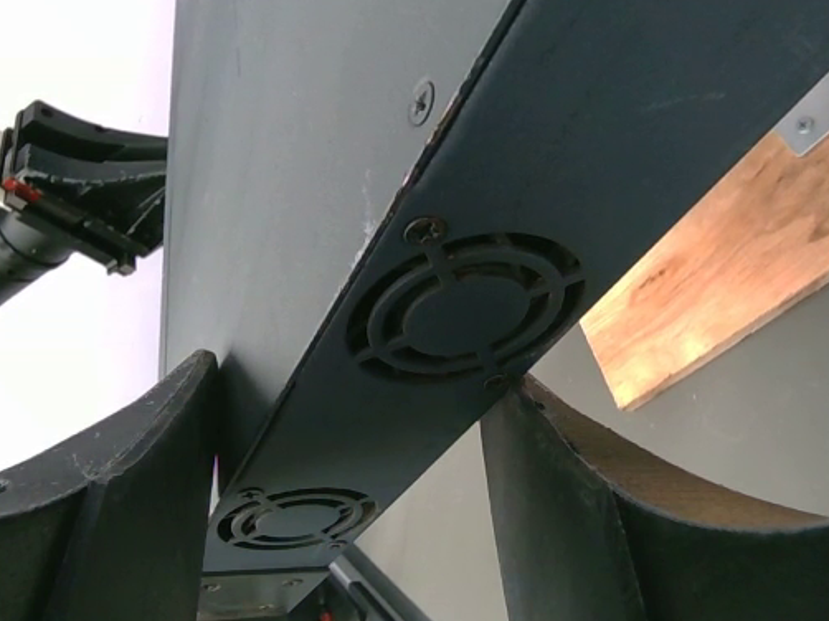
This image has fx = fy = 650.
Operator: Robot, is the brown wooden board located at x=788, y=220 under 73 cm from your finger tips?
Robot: Yes
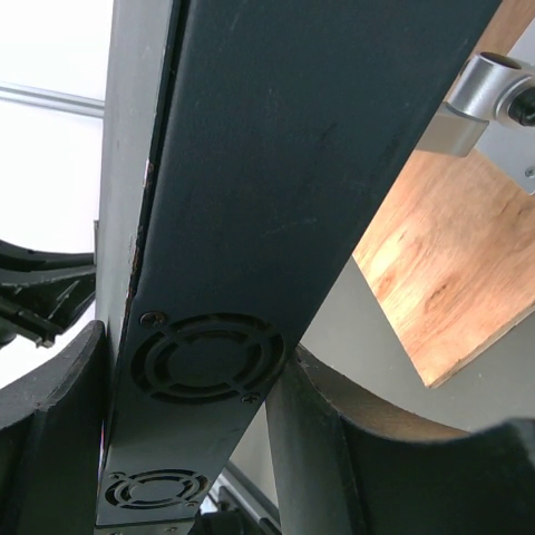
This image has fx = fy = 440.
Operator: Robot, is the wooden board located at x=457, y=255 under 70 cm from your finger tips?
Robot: Yes
